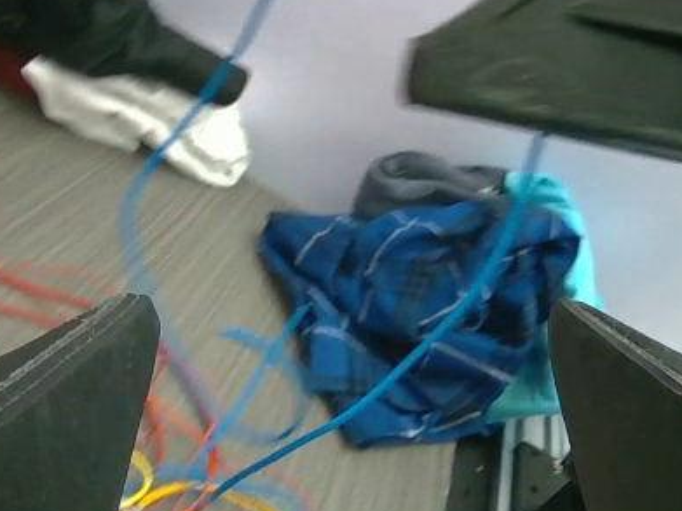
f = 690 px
For pixel (x=508, y=335) versus pixel (x=613, y=372), closer to the camera is pixel (x=613, y=372).
Of pixel (x=395, y=290) and pixel (x=595, y=342), the one in front from the camera's view is pixel (x=595, y=342).
The actual distance between pixel (x=190, y=138) and pixel (x=463, y=177) is close to 25cm.
Pixel (x=395, y=290) lies at a distance from pixel (x=595, y=342) of about 44cm.
Along the camera's viewing axis, pixel (x=463, y=177) is 62cm out.
The estimated depth of pixel (x=190, y=138) from the camera is 63cm.
Seen from the camera, pixel (x=463, y=320) lies at a depth of 55cm.
